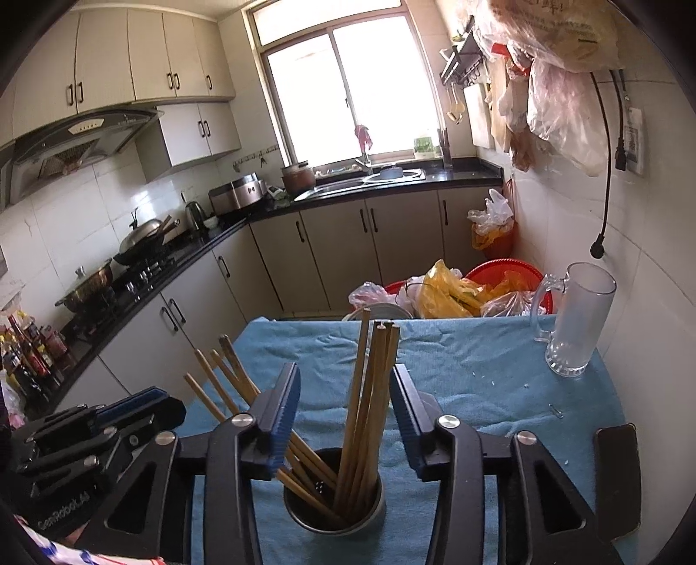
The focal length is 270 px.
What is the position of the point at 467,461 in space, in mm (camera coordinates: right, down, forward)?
(34, 45, 58)

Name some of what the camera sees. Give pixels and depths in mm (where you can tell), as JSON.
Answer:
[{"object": "metal cup", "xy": [335, 517], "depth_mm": 171}, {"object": "red basins", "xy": [513, 271], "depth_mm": 715}, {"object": "chopsticks", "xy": [369, 391], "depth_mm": 174}, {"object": "clear glass mug", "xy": [574, 321]}, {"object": "blue cloth", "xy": [478, 373], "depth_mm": 345}]

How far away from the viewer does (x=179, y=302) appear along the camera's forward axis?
102.4 cm

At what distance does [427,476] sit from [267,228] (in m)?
1.588

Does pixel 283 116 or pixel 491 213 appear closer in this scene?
pixel 491 213

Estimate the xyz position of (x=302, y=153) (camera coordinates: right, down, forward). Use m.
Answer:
(-0.309, -1.120, 1.802)

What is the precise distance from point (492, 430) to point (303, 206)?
1354 mm

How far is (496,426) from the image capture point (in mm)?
267

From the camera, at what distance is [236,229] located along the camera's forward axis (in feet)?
4.641

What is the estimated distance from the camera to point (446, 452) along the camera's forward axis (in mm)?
68

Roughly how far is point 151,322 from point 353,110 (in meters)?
1.755

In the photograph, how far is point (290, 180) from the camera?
5.356ft

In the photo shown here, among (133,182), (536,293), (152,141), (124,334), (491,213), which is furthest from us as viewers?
(133,182)

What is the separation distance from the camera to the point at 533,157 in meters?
0.614

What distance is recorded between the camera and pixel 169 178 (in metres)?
1.433

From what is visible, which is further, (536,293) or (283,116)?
(283,116)

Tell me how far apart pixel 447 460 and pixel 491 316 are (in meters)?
0.718

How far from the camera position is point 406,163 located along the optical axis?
1567 mm
